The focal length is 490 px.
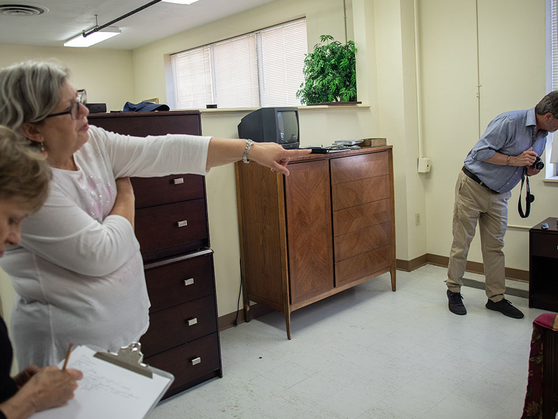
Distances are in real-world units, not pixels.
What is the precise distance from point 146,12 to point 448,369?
587 cm

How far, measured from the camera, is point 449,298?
3518 mm

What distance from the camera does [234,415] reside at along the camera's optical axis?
2.38 metres

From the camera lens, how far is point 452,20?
412 centimetres

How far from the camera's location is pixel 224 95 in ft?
24.2

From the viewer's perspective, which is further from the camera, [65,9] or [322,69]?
[65,9]

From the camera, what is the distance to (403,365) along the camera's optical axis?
276 centimetres

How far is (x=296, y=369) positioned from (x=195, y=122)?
149 centimetres

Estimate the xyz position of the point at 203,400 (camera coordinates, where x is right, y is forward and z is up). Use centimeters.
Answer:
(-39, 253, -98)

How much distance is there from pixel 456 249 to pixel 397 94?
153cm

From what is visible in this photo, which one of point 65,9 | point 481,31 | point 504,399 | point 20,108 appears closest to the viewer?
point 20,108

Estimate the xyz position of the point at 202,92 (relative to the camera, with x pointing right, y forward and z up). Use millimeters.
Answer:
(-1214, 7801, 1860)

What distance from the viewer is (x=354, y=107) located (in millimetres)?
4250

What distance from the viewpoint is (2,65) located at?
7980 mm

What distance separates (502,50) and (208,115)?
2387 mm

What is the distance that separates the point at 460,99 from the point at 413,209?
1.03 meters

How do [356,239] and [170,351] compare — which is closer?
[170,351]

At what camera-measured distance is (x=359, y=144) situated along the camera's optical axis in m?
3.81

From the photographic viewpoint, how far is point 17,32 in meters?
7.30

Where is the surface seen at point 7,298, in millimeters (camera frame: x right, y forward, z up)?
(-1269, 2311, -418)

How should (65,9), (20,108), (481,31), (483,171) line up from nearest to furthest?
(20,108) < (483,171) < (481,31) < (65,9)

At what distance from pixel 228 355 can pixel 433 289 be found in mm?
1825

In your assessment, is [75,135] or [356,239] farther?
[356,239]
